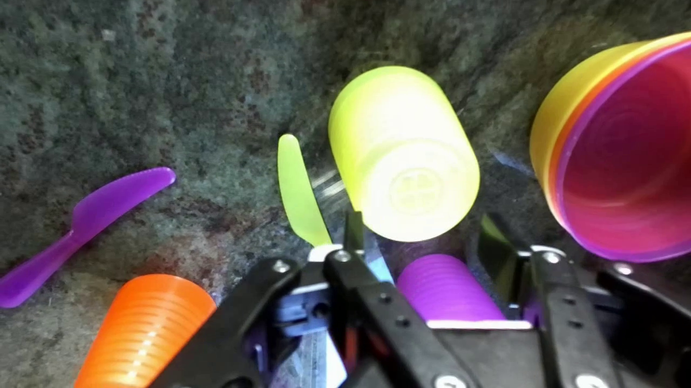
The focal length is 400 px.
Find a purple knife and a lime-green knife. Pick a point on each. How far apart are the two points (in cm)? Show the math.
Purple knife: at (109, 202), depth ≈ 25.5 cm
Lime-green knife: at (300, 206), depth ≈ 26.5 cm
Offset across the image ≈ 12.2 cm
Depth offset = 26.5 - 25.5 = 1.0 cm
Distance = sqrt(offset across the image^2 + depth offset^2) = sqrt(12.2^2 + 1.0^2) = 12.2 cm
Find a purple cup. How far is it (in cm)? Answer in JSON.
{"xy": [438, 284], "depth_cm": 25.3}
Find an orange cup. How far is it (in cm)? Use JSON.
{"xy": [162, 307], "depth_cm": 26.6}
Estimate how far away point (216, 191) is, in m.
0.26
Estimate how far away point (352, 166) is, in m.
0.17
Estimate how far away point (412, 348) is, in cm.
7.8
